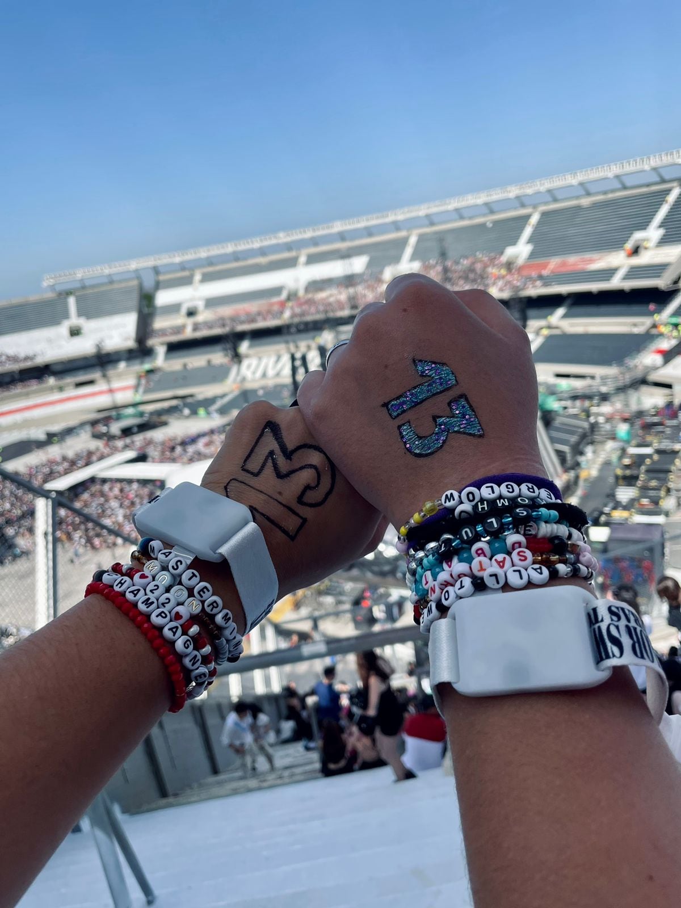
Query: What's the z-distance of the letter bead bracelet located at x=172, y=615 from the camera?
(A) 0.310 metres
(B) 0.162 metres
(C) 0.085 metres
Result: A
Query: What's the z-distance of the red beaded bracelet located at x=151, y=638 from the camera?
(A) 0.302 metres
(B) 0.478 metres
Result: A
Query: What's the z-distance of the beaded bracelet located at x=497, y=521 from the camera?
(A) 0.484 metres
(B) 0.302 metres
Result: B
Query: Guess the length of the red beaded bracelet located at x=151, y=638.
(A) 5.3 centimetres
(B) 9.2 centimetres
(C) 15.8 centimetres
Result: A
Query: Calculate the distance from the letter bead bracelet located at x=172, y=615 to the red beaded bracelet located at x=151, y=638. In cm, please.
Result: 1.2 centimetres
